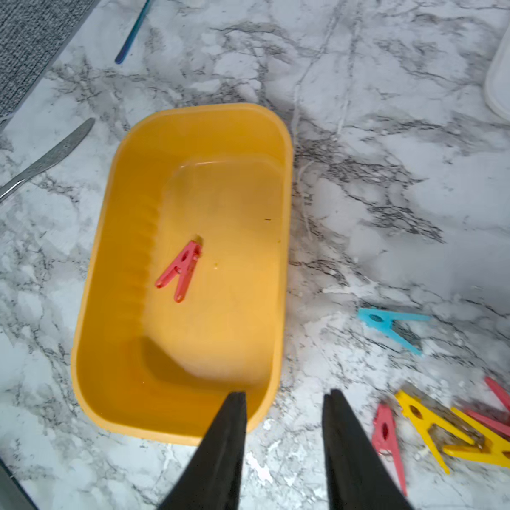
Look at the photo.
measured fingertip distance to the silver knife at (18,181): 45 centimetres.
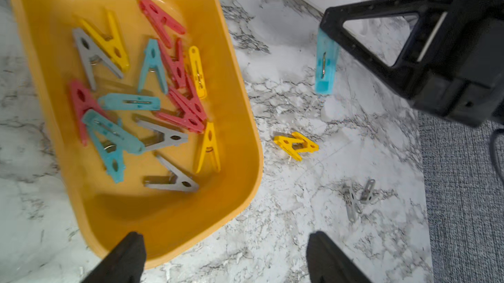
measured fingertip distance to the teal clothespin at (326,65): 17 centimetres.
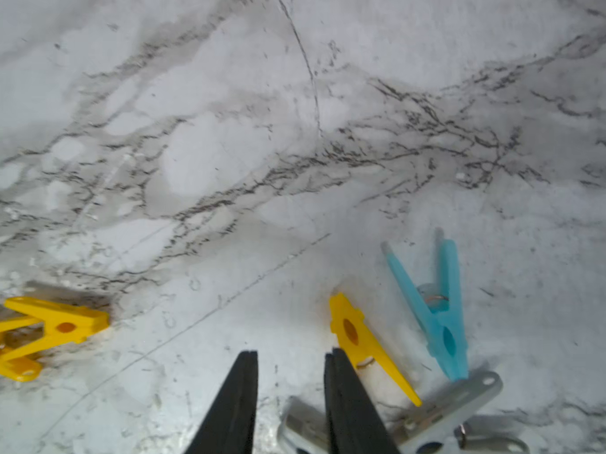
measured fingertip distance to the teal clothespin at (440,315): 8 centimetres.
